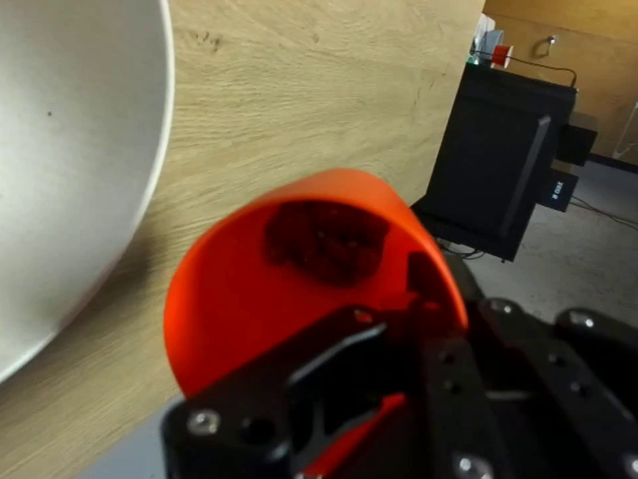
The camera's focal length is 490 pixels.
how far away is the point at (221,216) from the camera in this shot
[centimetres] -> That's 34.3 centimetres.
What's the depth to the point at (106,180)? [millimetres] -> 165 millimetres or so.
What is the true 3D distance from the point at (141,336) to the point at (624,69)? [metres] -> Estimated: 2.957 metres.
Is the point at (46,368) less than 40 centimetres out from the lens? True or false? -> true
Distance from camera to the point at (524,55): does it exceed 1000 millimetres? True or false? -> true
